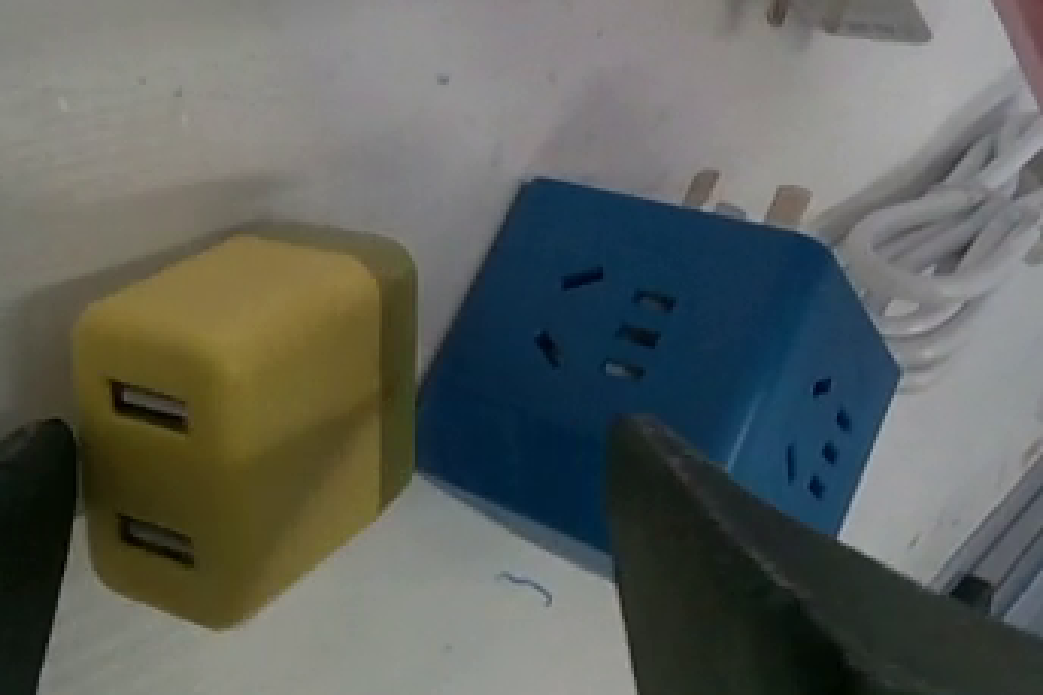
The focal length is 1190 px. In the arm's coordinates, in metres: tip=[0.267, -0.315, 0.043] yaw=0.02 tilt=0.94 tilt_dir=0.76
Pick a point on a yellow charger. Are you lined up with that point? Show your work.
Yellow charger: pixel (244, 414)
Where the gripper would land if lowered vertically: (325, 428)
Gap right in the image ≈ -0.015 m
Gap up in the image ≈ 0.007 m
Image right, in the arm's axes = (cos(yaw), sin(yaw)) = (cos(0.02), sin(0.02)) = (1.000, 0.020)
Image up, in the arm's axes = (-sin(yaw), cos(yaw)) = (-0.020, 1.000)
Move = gap right × image right + gap up × image up = -0.015 × (1.000, 0.020) + 0.007 × (-0.020, 1.000) = (-0.015, 0.007) m
Goal = tip + move = (0.267, -0.315) + (-0.015, 0.007) = (0.252, -0.308) m
Length of the move = √((-0.015)² + 0.007²) = 0.017 m
Lined up (within 0.02 m)? 0.017 < 0.02, so yes
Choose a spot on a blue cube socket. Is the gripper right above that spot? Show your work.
Blue cube socket: pixel (659, 368)
Where the gripper would land if lowered vertically: (325, 428)
Gap right in the image ≈ 0.061 m
Gap up in the image ≈ -0.006 m (as if seen from straight overhead; perspective puts the point's pixel above the landing spot)
Image right, in the arm's axes = (cos(yaw), sin(yaw)) = (cos(0.02), sin(0.02)) = (1.000, 0.020)
Image up, in the arm's axes = (-sin(yaw), cos(yaw)) = (-0.020, 1.000)
Move = gap right × image right + gap up × image up = 0.061 × (1.000, 0.020) + (-0.006) × (-0.020, 1.000) = (0.061, -0.005) m
Goal = tip + move = (0.267, -0.315) + (0.061, -0.005) = (0.328, -0.320) m
Length of the move = √(0.061² + (-0.005)²) = 0.061 m
Lined up (within 0.02 m)? 0.061 ≥ 0.02, so no
